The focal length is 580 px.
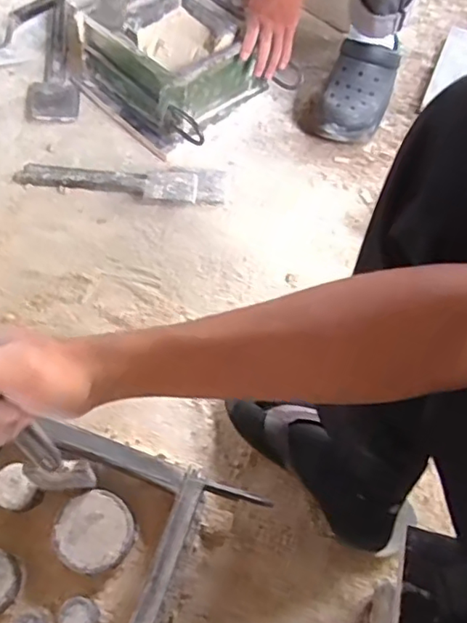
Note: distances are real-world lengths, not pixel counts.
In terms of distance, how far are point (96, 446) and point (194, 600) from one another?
0.699 feet

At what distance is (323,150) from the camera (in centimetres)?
98.2

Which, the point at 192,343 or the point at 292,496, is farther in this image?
the point at 292,496

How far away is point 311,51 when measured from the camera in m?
1.098

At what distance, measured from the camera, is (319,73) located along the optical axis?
1.063m

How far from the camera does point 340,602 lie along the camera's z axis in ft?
2.110

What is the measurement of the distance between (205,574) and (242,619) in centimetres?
6.0

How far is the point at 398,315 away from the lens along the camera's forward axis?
0.341 meters

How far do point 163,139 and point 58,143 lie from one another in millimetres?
168

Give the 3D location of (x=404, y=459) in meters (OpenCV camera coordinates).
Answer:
(0.159, 0.136, 0.535)

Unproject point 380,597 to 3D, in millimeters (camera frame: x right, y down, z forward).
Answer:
(155, 301, 609)

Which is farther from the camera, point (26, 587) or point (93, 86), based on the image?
point (93, 86)

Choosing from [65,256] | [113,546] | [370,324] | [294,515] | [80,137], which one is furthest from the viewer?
[80,137]

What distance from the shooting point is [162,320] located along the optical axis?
2.636 feet

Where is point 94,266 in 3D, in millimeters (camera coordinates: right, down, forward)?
(-199, -64, 826)

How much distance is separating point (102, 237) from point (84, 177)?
0.358ft

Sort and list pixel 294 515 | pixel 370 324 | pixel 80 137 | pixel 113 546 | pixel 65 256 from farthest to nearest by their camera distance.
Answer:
pixel 80 137
pixel 65 256
pixel 294 515
pixel 113 546
pixel 370 324

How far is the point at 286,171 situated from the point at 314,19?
33.9 cm

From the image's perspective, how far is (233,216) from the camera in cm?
88.4

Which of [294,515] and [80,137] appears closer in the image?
[294,515]

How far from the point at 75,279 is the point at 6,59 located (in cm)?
45.1

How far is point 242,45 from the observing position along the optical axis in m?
0.882

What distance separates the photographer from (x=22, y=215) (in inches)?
34.04
